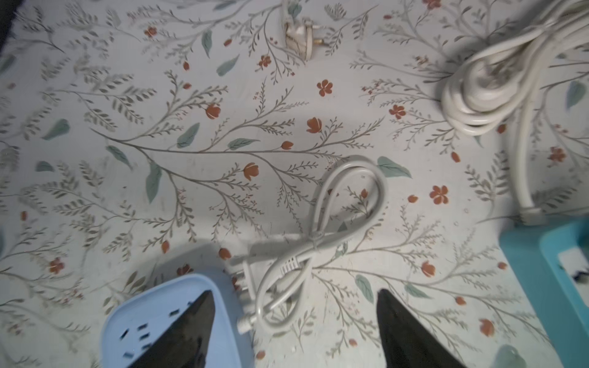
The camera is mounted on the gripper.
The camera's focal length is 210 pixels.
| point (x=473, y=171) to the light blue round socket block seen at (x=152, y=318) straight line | 29.3 centimeters |
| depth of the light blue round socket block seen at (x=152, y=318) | 16.2 centimeters |
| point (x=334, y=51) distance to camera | 21.7 centimeters |
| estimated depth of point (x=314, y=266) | 17.9 centimeters |
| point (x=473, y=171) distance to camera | 18.5 centimeters |
